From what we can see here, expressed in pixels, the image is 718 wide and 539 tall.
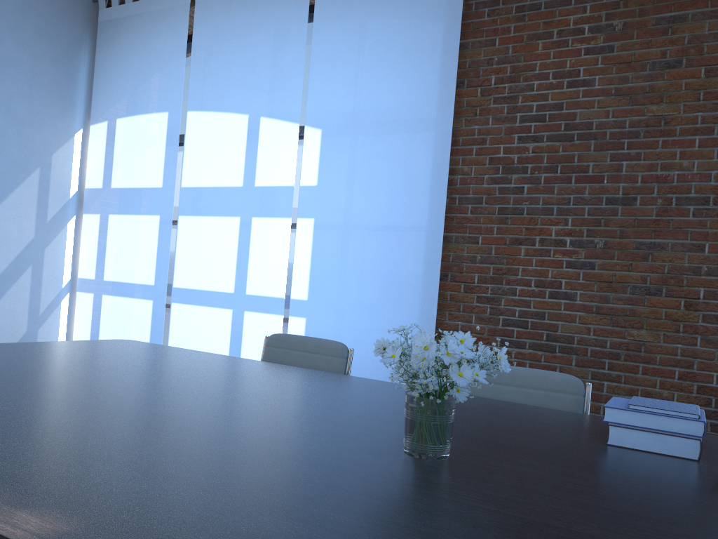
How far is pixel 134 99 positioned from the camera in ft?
18.8

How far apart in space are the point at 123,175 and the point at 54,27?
1496 millimetres

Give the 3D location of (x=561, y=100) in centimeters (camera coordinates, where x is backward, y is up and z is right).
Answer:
(-390, 121, 127)

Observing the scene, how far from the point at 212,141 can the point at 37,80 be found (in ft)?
6.05

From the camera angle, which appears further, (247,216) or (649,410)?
(247,216)

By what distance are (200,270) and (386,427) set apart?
3.87 meters

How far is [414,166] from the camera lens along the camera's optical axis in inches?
170

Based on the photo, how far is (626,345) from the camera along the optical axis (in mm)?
3671

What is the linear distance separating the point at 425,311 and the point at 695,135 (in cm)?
191

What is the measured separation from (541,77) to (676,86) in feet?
2.60

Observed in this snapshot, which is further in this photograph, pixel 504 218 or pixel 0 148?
pixel 0 148

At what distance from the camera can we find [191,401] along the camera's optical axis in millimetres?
1822

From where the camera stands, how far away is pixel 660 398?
3.57 m

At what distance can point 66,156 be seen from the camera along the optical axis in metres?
5.95

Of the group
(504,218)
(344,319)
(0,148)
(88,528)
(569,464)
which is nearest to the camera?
(88,528)

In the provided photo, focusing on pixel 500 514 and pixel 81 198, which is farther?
pixel 81 198

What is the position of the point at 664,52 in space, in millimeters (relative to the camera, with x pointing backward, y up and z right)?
(-3627, 1412, 1783)

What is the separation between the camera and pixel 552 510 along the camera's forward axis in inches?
44.2

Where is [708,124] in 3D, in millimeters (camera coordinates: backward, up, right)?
(-3501, 956, 1970)

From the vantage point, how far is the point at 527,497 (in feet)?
3.89

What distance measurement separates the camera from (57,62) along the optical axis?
228 inches

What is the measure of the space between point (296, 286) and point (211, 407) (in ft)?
9.89

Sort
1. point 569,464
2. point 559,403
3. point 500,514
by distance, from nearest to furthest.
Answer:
point 500,514, point 569,464, point 559,403
